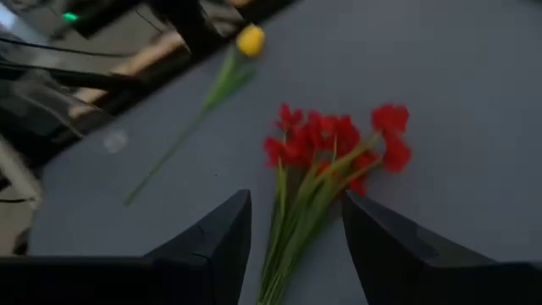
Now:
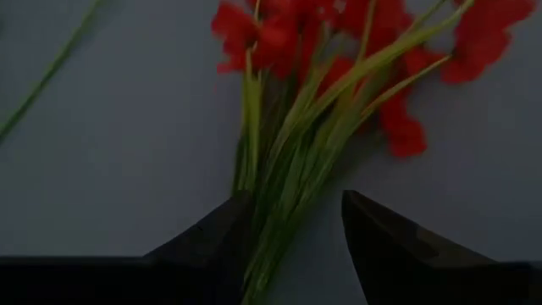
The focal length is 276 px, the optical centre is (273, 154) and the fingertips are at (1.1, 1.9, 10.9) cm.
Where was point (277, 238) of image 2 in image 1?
[290, 262]
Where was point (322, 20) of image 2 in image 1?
[314, 144]
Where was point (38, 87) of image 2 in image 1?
[156, 166]
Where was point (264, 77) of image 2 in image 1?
[290, 168]
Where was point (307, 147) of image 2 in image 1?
[308, 206]
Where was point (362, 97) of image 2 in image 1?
[336, 179]
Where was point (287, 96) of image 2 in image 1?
[299, 180]
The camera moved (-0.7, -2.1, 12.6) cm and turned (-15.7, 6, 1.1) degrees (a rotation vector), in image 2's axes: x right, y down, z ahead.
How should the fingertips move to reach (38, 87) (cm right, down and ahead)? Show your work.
Match in image 1: (156, 166)
Lens distortion: small
Corrected for the turn = (156, 166) rotated by (15.7, -6, -1.1) degrees = (116, 90)
Shift in x = 116 - 38 = 78 px
Pixels from centre = 116 - 273 = -157 px
Depth = (focal length × move right - pixels from centre × move ahead) / shift = (276 × (-0.7) - (-157) × 12.6) / 78 = (-193.2 - (-1978.2)) / 78 = 1785 / 78 = 22.9 cm
Right of the camera ≈ -19.8 cm
Down from the camera ≈ -5.6 cm
Offset = (right, down, depth) - fingertips = (-19.8, -5.6, 22.9) - (1.1, 1.9, 10.9) = (-20.9, -7.5, 12.0) cm
Between the fingers? no
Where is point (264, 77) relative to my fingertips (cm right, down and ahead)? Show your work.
Match in image 1: (290, 168)
Lens distortion: small
Corrected for the turn = (290, 168) rotated by (15.7, -6, -1.1) degrees = (260, 91)
Shift in y = 91 - 77 = 14 px
Pixels from centre = 91 - 154 = -63 px
Depth = (focal length × move down - pixels from centre × move ahead) / shift = (276 × (-2.1) - (-63) × 12.6) / 14 = (-579.6 - (-793.8)) / 14 = 214.2 / 14 = 15.3 cm
Right of the camera = (x - centre x) × depth / focal length = (264 - 273) × 15.3 / 276 = -0.5 cm
Down from the camera = (y - centre y) × depth / focal length = (77 - 154) × 15.3 / 276 = -4.3 cm
Offset = (right, down, depth) - fingertips = (-0.5, -4.3, 15.3) - (1.1, 1.9, 10.9) = (-1.6, -6.2, 4.4) cm
Between the fingers? no
